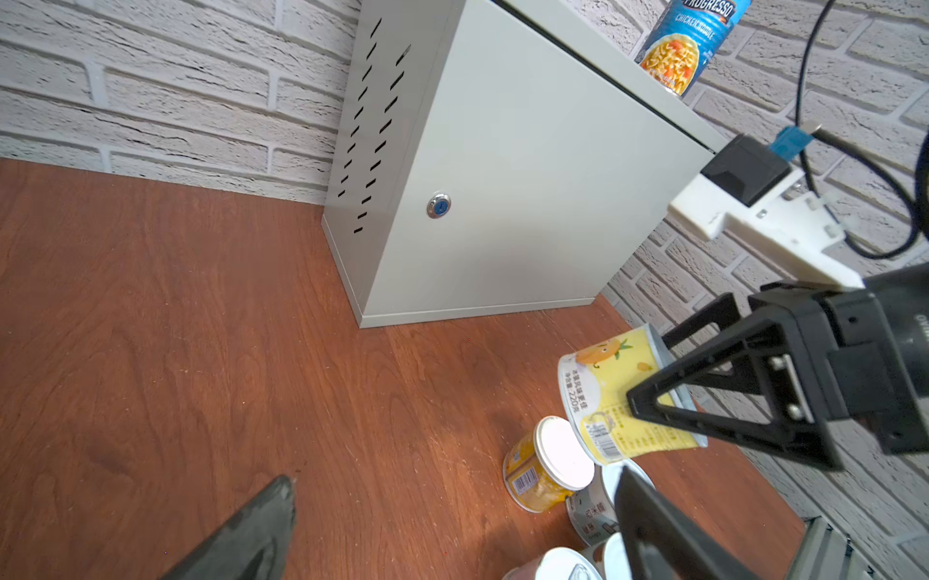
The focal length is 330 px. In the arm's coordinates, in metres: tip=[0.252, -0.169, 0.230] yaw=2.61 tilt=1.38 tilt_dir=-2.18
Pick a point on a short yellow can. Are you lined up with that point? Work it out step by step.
Short yellow can: at (618, 397)
Spot straight below the gripper: below the picture
Error right in the picture ≈ 0.116 m
Error up in the picture ≈ 0.076 m
Picture right, in the arm's axes = (cos(yaw), sin(yaw)) = (cos(2.61), sin(2.61)) = (-0.862, 0.507)
Picture up, in the arm's axes = (-sin(yaw), cos(yaw)) = (-0.507, -0.862)
Move = error right * picture right + error up * picture up = 0.116 * (-0.862, 0.507) + 0.076 * (-0.507, -0.862) = (-0.139, -0.007) m
Target = tip + move = (0.252, -0.169) + (-0.139, -0.007) = (0.113, -0.176) m
Length of the move = sqrt((-0.139)^2 + (-0.007)^2) = 0.139 m
Lined up (within 0.02 m)? 0.139 >= 0.02, so no
